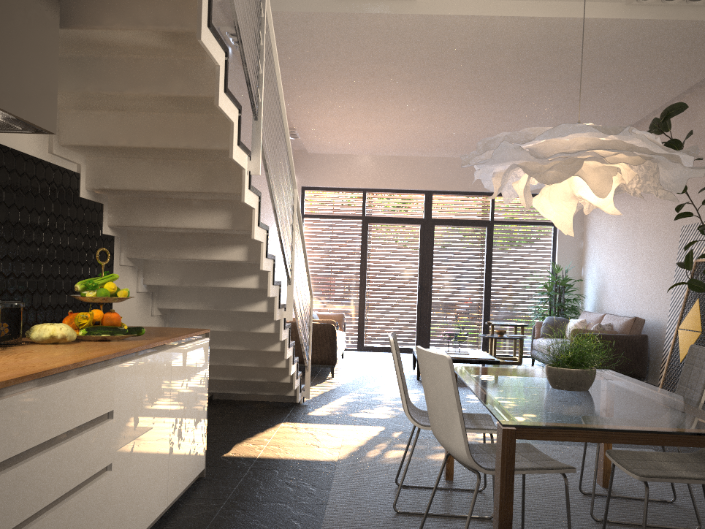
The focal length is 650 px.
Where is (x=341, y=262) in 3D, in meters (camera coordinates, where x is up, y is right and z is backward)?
(0.03, -0.20, -11.68)

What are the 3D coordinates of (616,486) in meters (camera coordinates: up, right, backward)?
(-1.36, 1.62, -3.89)

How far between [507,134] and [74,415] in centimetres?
215

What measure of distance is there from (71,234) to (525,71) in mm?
4974

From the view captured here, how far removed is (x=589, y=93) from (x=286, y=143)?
14.3ft

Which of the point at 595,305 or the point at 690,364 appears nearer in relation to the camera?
the point at 690,364

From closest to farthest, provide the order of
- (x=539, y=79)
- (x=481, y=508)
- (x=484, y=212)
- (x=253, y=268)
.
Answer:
(x=481, y=508) → (x=253, y=268) → (x=539, y=79) → (x=484, y=212)

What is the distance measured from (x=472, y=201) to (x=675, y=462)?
9067mm

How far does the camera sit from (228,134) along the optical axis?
317 centimetres

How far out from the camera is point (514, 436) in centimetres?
222

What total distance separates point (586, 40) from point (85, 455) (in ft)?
17.7

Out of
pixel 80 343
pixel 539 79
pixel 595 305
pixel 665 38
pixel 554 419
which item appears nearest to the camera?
pixel 554 419

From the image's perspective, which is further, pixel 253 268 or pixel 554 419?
pixel 253 268

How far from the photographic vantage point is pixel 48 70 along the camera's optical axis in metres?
2.44

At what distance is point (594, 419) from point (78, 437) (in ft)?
6.04

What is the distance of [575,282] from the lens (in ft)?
37.1

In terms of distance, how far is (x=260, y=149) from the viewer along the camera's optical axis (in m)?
3.44

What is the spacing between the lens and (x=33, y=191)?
298 centimetres

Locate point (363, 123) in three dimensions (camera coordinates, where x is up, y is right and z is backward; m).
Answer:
(1.95, 0.15, -9.04)

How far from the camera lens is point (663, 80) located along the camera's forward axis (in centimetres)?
681

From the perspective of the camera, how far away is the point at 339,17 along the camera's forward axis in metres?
5.54

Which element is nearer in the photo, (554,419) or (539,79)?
(554,419)

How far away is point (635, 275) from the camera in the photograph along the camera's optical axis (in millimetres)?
8937
